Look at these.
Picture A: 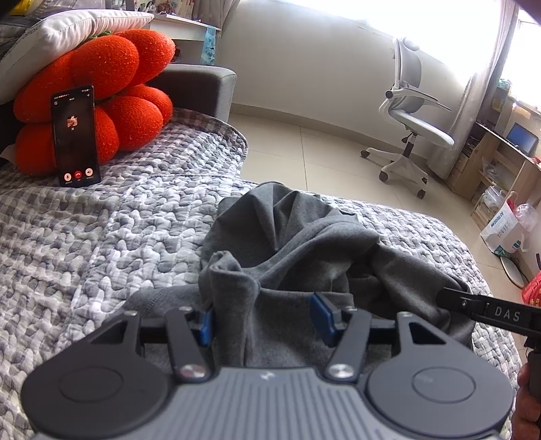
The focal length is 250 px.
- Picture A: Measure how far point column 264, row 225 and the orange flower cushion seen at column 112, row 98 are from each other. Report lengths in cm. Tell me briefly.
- Straight line: 42.2 centimeters.
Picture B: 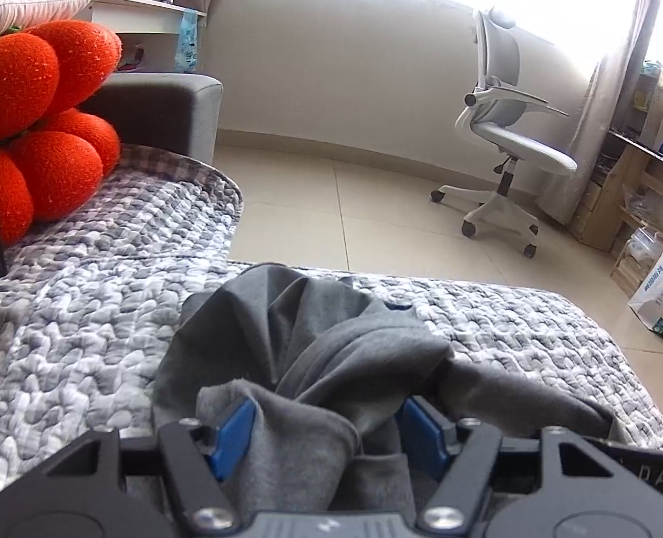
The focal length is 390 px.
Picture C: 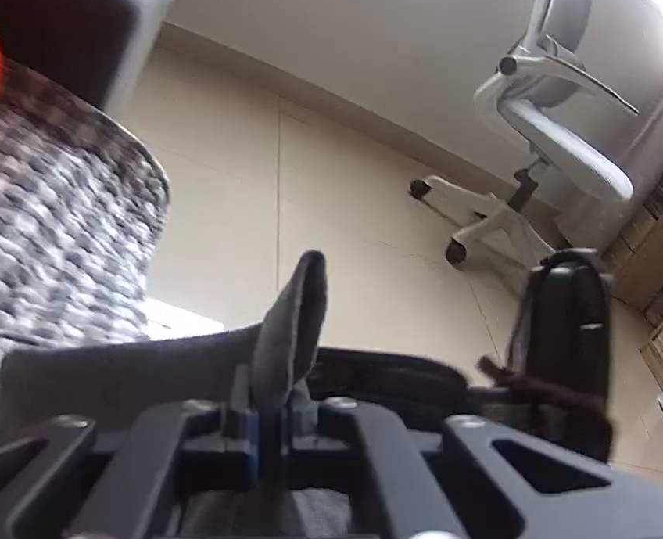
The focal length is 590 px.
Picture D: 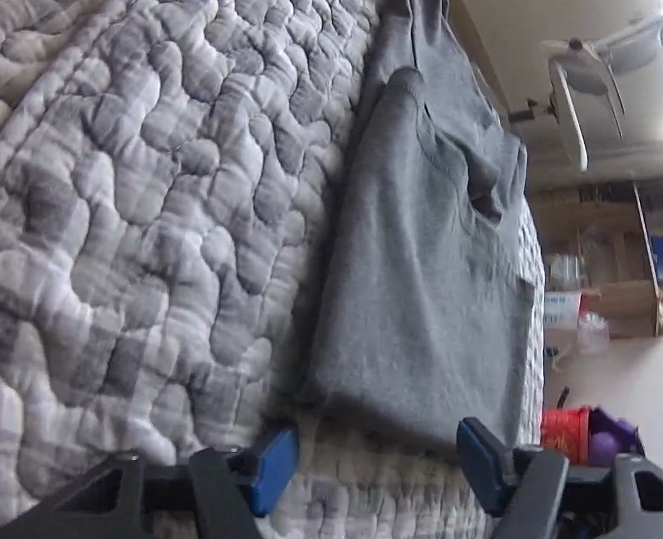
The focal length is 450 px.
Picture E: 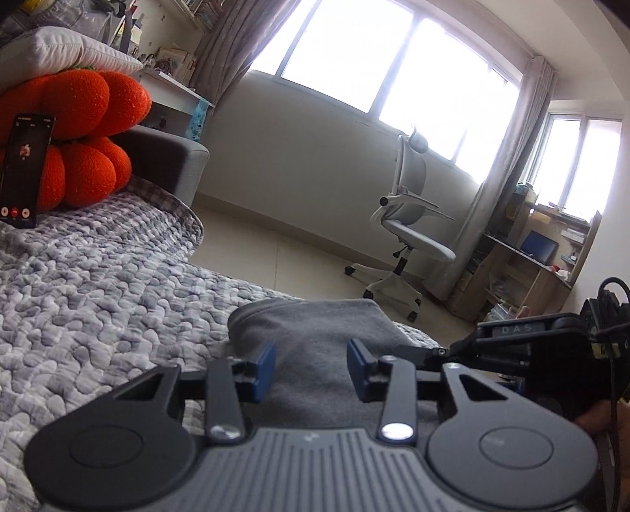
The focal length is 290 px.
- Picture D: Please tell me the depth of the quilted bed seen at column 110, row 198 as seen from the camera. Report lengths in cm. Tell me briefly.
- It's roughly 11.3 centimeters from the lens.
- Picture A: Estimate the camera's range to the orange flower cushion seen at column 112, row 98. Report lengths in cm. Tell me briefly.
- It's roughly 37.0 centimeters from the lens.
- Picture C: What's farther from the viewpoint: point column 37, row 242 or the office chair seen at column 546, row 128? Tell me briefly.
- That would be the office chair seen at column 546, row 128.
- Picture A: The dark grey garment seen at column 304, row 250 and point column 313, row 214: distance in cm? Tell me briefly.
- Roughly 7.4 centimeters in a straight line.
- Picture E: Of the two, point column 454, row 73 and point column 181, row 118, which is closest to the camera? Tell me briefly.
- Point column 181, row 118 sits closer.
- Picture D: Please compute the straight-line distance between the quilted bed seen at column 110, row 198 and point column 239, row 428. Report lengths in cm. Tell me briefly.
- It comes to 7.9 centimeters.
